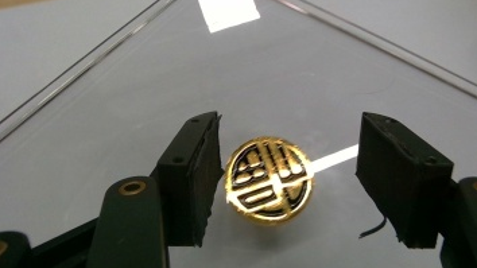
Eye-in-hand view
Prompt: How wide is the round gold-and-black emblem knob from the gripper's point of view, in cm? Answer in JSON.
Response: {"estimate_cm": 3.2}

